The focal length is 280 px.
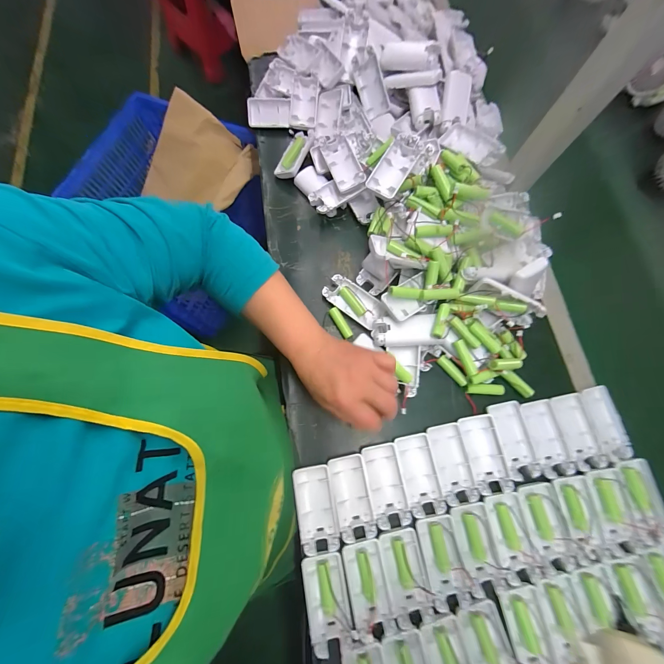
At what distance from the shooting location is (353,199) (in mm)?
450

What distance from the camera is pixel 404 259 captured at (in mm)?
366

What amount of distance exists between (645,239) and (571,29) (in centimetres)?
54.0

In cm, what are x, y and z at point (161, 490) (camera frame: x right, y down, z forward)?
(-12.9, 12.0, 21.1)

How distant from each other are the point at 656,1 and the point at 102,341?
0.544m

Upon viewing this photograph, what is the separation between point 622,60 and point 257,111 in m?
0.490

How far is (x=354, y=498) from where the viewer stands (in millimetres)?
357

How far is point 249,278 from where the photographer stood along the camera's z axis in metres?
0.331

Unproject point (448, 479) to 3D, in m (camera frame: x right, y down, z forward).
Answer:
(0.153, 0.195, 0.368)

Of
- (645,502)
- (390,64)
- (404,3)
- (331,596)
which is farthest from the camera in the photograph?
(404,3)

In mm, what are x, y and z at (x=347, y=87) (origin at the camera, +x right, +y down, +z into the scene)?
(27, -420, 478)

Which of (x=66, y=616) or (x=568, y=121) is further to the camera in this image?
(x=568, y=121)

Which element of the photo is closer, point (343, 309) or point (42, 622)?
point (42, 622)

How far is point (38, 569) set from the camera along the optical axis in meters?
0.146

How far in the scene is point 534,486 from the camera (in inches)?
14.06

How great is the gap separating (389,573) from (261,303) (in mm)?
356

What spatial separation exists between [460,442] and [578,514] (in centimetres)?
15.8

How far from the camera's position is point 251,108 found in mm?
490

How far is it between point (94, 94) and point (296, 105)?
5.972 ft

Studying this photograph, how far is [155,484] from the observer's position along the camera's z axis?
206mm

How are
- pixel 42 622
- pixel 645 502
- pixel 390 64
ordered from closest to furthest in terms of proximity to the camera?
pixel 42 622, pixel 645 502, pixel 390 64

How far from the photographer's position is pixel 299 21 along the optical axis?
55.7 cm

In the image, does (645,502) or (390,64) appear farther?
(390,64)
